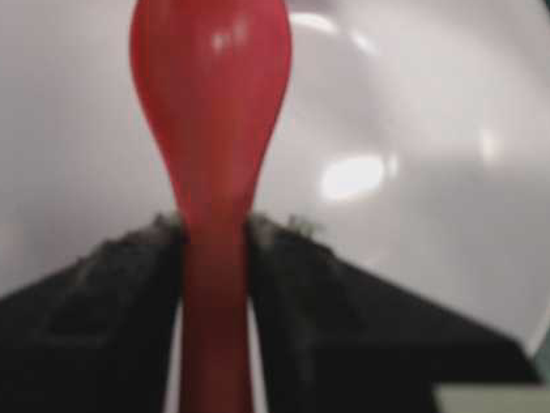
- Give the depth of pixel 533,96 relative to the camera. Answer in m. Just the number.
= 0.185
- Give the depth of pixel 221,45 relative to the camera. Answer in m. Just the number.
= 0.181
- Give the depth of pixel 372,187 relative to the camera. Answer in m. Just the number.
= 0.239
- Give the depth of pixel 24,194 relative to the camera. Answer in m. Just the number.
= 0.230
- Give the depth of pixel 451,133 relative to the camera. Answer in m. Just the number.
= 0.216
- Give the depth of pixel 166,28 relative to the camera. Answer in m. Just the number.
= 0.182
